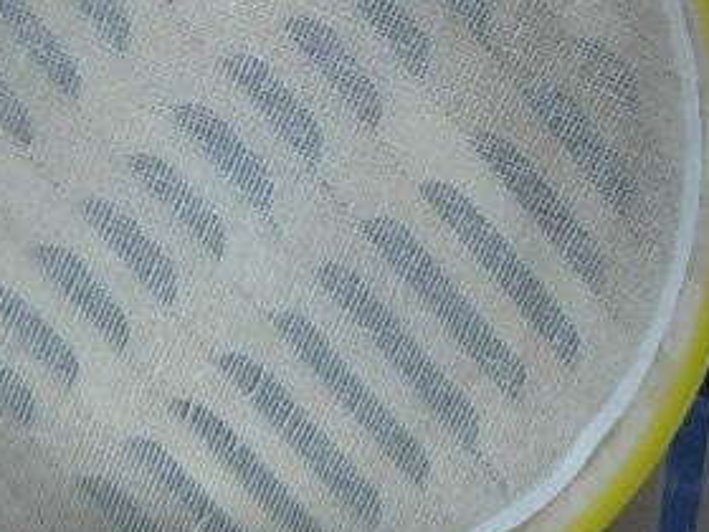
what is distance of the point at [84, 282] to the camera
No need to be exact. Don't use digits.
twenty-eight centimetres

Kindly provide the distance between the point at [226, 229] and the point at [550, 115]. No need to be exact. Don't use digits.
eight centimetres

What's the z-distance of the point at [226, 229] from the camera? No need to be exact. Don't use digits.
twenty-eight centimetres

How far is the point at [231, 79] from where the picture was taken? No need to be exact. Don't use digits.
twenty-seven centimetres

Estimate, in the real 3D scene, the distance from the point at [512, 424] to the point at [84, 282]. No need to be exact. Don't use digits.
eleven centimetres

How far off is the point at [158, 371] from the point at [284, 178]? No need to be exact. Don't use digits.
six centimetres

